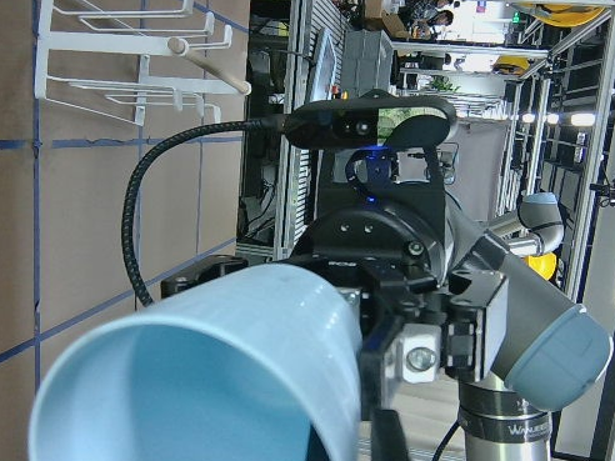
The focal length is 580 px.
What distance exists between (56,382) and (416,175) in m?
0.218

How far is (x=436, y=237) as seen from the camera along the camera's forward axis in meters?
0.303

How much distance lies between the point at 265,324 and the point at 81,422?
57mm

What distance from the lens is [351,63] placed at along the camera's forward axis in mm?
2276

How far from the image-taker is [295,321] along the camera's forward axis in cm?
15.1

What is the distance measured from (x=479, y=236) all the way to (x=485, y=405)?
15.4 cm

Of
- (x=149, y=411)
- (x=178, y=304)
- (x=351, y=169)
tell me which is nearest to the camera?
(x=178, y=304)

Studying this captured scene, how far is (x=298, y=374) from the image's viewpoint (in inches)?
4.95

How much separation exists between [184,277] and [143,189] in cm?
71.3

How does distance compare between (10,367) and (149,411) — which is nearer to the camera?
(149,411)

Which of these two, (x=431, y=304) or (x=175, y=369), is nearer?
(x=175, y=369)

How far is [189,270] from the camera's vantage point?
0.866 ft

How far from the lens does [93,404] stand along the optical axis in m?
0.155

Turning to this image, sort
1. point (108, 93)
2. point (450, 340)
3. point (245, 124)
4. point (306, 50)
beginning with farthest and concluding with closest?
point (306, 50) > point (108, 93) > point (245, 124) > point (450, 340)

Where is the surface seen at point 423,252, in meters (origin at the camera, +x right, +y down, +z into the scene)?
(0.053, 0.010, 0.266)

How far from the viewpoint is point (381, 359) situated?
0.165m

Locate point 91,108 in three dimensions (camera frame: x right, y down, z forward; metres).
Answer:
(-0.285, -0.162, 0.769)

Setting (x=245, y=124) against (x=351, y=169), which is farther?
(x=245, y=124)

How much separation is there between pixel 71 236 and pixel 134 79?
259 millimetres

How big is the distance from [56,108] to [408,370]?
642 mm

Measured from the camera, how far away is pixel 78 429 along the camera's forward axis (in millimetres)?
150

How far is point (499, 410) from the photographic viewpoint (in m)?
0.451

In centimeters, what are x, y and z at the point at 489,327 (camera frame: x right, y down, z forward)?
(6.4, 3.5, 20.4)
